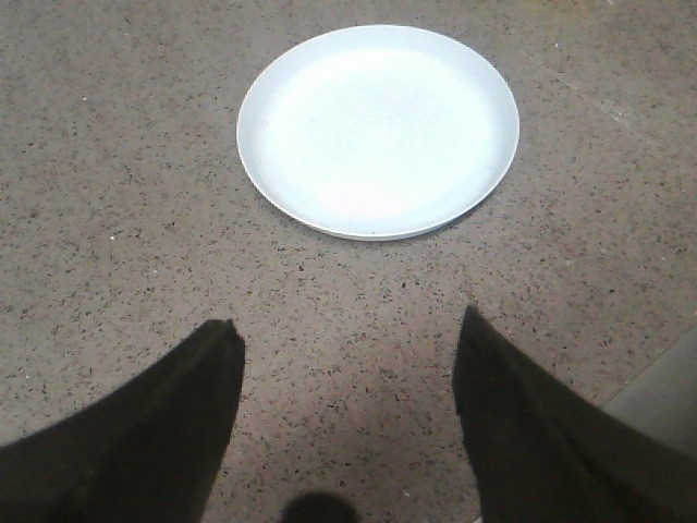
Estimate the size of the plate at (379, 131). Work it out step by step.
Actual size: about 18.2 cm
Edges: (236, 133), (518, 133)
Apparent size = 518 - 236 = 282 px
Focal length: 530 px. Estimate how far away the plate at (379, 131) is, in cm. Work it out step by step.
Depth = focal length * actual size / apparent size = 530 * 18.2 / 282 = 34.2 cm
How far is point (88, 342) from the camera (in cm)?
30.2
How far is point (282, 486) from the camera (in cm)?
25.8
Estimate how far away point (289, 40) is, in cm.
43.0
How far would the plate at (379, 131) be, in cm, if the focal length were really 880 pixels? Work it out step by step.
Depth = focal length * actual size / apparent size = 880 * 18.2 / 282 = 56.8 cm
